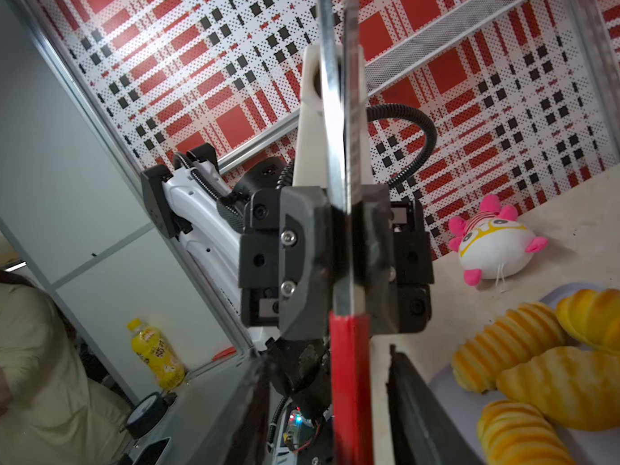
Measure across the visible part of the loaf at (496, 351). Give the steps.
Physical size ≈ 14.1 cm
Endpoints: (455, 379), (553, 315)
Apparent size = sqrt((553 - 455)^2 + (379 - 315)^2) = 117 px
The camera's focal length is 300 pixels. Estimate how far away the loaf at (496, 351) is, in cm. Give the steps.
Depth = focal length * physical size / apparent size = 300 * 14.1 / 117 = 36.2 cm
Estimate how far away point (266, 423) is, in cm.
7.0
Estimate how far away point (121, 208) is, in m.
0.76
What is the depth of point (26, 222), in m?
0.77
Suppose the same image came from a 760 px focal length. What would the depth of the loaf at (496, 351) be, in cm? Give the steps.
Depth = focal length * physical size / apparent size = 760 * 14.1 / 117 = 91.6 cm
